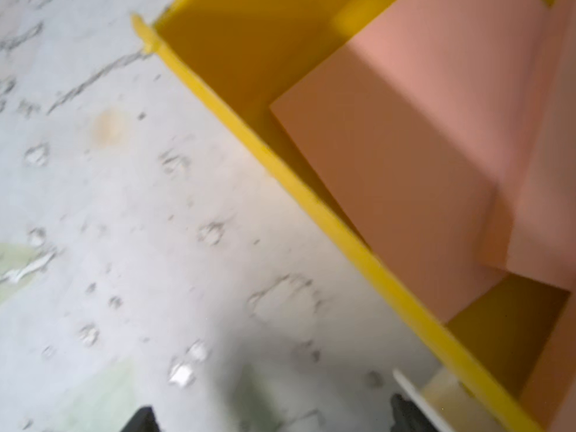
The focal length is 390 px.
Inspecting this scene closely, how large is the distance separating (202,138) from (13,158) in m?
0.066

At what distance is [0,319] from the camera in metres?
0.126

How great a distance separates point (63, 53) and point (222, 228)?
0.079 metres

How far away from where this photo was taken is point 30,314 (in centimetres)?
12.6

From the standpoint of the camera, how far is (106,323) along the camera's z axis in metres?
0.124

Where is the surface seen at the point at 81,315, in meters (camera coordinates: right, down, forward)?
(-0.067, 0.030, 0.125)

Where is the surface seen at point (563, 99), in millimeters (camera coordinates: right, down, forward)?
(67, -27, 99)

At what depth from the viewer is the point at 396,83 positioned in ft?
0.373

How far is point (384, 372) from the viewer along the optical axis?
120 millimetres

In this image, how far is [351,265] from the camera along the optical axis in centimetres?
12.2

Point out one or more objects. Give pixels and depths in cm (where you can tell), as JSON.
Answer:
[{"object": "white tab handle", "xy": [432, 391]}, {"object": "pulled-out bottom drawer", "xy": [283, 170]}, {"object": "floral table mat", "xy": [3, 195], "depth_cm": 12.8}]

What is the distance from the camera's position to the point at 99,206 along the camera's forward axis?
0.414 feet

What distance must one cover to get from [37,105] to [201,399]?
0.105m

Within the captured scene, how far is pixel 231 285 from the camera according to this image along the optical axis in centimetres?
12.3

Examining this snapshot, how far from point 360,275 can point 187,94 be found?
77 mm
